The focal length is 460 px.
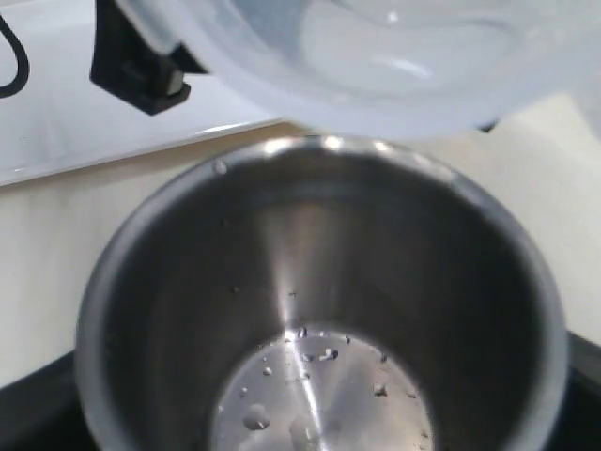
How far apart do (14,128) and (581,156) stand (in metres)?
0.267

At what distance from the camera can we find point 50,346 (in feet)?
0.493

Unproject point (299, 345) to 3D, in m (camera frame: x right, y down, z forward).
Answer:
(0.000, 0.036, 0.119)

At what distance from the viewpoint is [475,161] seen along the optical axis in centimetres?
20.5

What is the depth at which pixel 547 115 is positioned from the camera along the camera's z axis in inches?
8.92

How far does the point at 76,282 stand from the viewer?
6.57 inches

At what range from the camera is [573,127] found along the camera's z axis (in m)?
0.219

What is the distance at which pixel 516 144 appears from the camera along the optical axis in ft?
0.696

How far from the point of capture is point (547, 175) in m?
0.197

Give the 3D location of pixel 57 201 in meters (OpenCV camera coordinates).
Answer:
(-0.101, -0.002, 0.196)

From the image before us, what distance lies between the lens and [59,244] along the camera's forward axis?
0.588 feet

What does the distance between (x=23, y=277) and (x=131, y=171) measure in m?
0.061

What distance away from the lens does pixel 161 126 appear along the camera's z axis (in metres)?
0.230

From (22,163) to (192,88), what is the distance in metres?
0.090

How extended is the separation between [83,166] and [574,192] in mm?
207

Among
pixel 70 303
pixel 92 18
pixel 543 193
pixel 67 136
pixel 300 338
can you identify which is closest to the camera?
pixel 300 338

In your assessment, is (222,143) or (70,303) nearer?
(70,303)

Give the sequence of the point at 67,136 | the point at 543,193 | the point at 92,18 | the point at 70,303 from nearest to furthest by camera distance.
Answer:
1. the point at 70,303
2. the point at 543,193
3. the point at 67,136
4. the point at 92,18

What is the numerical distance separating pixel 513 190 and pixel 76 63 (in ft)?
0.811

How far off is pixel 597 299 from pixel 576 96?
4.94 inches

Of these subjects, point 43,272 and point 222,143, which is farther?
point 222,143

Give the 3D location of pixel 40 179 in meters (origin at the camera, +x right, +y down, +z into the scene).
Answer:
(-0.113, -0.012, 0.205)
